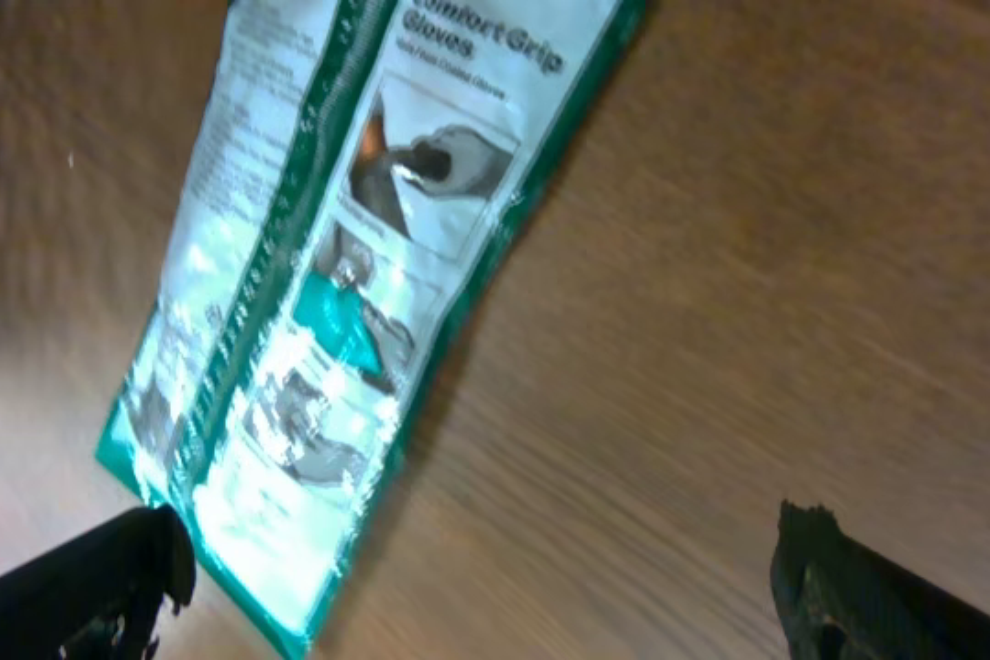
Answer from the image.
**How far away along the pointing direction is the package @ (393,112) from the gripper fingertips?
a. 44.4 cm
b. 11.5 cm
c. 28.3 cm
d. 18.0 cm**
b

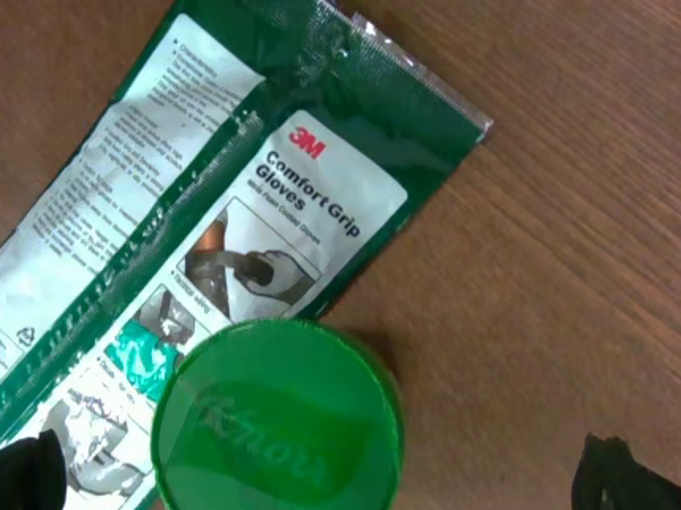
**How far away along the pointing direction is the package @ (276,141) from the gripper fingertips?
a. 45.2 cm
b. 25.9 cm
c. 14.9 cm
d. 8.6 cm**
c

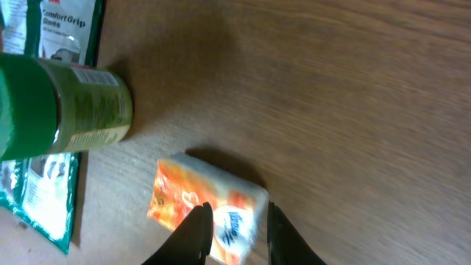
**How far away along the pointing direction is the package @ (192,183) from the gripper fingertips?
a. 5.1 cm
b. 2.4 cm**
a

